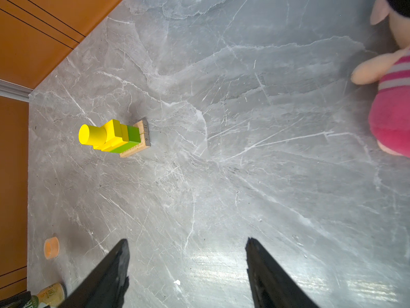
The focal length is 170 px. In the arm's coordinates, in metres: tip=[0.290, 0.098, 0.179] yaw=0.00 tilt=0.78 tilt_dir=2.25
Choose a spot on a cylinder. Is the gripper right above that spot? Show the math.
Cylinder: at (88, 135)
Going straight down, the gripper lands at: (251, 201)
Offset right in the image ~ -0.216 m
Offset up in the image ~ 0.091 m
Image right, in the arm's axes = (cos(yaw), sin(yaw)) = (cos(0.00), sin(0.00)) = (1.000, 0.000)
Image up, in the arm's axes = (-sin(yaw), cos(yaw)) = (0.000, 1.000)
Move = offset right * image right + offset up * image up = -0.216 * (1.000, 0.000) + 0.091 * (0.000, 1.000) = (-0.216, 0.091) m
Goal = tip + move = (0.290, 0.098) + (-0.216, 0.091) = (0.074, 0.189) m
Distance to move = sqrt((-0.216)**2 + 0.091**2) = 0.234 m
Lined up (within 0.02 m)? 0.234 >= 0.02, so no
